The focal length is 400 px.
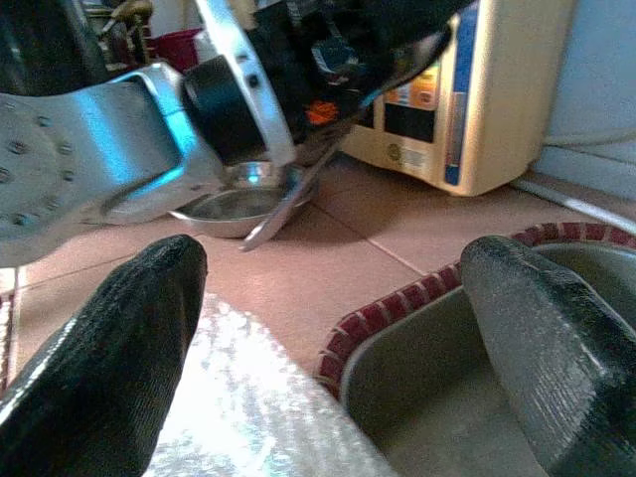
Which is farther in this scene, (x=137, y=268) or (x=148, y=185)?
(x=148, y=185)

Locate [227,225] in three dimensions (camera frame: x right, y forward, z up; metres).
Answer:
(-0.087, 0.381, 0.007)

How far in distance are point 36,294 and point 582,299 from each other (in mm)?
383

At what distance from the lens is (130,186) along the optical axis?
6.30 inches

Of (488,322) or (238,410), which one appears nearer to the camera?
(488,322)

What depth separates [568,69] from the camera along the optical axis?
425 mm

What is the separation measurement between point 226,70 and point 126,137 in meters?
0.05

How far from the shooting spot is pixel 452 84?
1.183 feet

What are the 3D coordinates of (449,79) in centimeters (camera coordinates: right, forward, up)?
(12.1, 36.2, 14.0)

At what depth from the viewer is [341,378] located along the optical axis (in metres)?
0.25

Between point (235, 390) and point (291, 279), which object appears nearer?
point (235, 390)

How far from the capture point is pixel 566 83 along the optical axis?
16.97 inches

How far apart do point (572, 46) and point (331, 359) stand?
1.368 ft

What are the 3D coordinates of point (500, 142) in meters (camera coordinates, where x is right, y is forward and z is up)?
(0.177, 0.382, 0.087)

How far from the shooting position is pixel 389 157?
0.46 metres

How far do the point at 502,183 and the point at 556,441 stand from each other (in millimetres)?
386

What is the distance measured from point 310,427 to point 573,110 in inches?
17.45

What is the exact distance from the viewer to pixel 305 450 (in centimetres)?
17.1

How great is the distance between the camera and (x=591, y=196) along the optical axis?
1.380 ft

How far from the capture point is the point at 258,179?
46.7cm

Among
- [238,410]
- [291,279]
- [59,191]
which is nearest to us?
[59,191]

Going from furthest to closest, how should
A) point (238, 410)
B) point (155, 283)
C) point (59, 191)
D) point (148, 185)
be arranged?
1. point (238, 410)
2. point (148, 185)
3. point (59, 191)
4. point (155, 283)

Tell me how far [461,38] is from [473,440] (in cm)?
35.7
